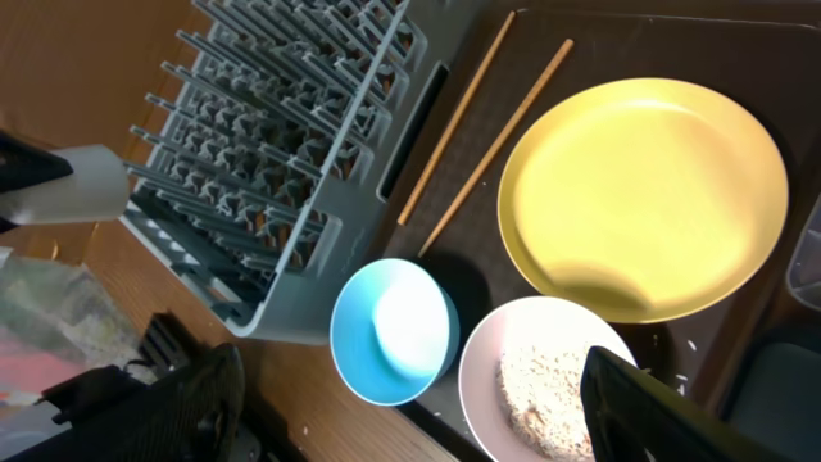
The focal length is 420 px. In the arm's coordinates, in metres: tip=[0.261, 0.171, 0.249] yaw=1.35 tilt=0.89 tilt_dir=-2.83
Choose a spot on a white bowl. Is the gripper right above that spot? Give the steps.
White bowl: at (540, 320)
Going straight down, the gripper lands at: (593, 366)
Gap right in the image: about -0.027 m
Gap up in the image: about 0.032 m
Image right, in the arm's axes = (cos(yaw), sin(yaw)) = (cos(1.35), sin(1.35)) = (0.219, 0.976)
Image up, in the arm's axes = (-sin(yaw), cos(yaw)) = (-0.976, 0.219)
Move = gap right * image right + gap up * image up = -0.027 * (0.219, 0.976) + 0.032 * (-0.976, 0.219) = (-0.037, -0.019) m
New position = tip + move = (0.261, 0.171) + (-0.037, -0.019) = (0.224, 0.152) m
Distance to move = sqrt((-0.037)^2 + (-0.019)^2) = 0.042 m
Lined up (within 0.02 m)? 0.042 >= 0.02, so no
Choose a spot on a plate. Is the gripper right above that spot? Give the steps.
Plate: at (643, 188)
Going straight down, the gripper lands at: (593, 366)
Gap right in the image: about 0.051 m
Gap up in the image: about 0.129 m
Image right, in the arm's axes = (cos(yaw), sin(yaw)) = (cos(1.35), sin(1.35)) = (0.219, 0.976)
Image up, in the arm's axes = (-sin(yaw), cos(yaw)) = (-0.976, 0.219)
Move = gap right * image right + gap up * image up = 0.051 * (0.219, 0.976) + 0.129 * (-0.976, 0.219) = (-0.115, 0.078) m
New position = tip + move = (0.261, 0.171) + (-0.115, 0.078) = (0.146, 0.249) m
Distance to move = sqrt((-0.115)^2 + 0.078^2) = 0.139 m
Lined up (within 0.02 m)? 0.139 >= 0.02, so no
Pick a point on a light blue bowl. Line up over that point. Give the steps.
Light blue bowl: at (394, 321)
Going straight down, the gripper lands at: (593, 366)
Gap right in the image: about -0.172 m
Gap up in the image: about 0.038 m
Image right, in the arm's axes = (cos(yaw), sin(yaw)) = (cos(1.35), sin(1.35)) = (0.219, 0.976)
Image up, in the arm's axes = (-sin(yaw), cos(yaw)) = (-0.976, 0.219)
Move = gap right * image right + gap up * image up = -0.172 * (0.219, 0.976) + 0.038 * (-0.976, 0.219) = (-0.075, -0.160) m
New position = tip + move = (0.261, 0.171) + (-0.075, -0.160) = (0.186, 0.011) m
Distance to move = sqrt((-0.075)^2 + (-0.160)^2) = 0.177 m
Lined up before moving (within 0.02 m)? 0.177 >= 0.02, so no
